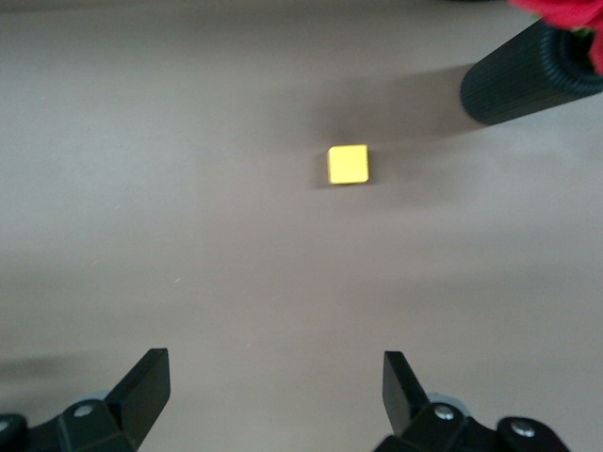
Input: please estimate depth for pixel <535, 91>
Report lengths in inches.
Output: 14.9 in, roughly.
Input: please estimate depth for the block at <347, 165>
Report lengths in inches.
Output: 19.7 in, roughly.
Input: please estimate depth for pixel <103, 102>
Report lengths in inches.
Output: 21.1 in, roughly.
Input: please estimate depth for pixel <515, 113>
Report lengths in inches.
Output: 18.0 in, roughly.
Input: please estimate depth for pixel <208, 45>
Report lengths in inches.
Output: 20.8 in, roughly.
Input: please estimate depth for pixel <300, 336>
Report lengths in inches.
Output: 22.9 in, roughly.
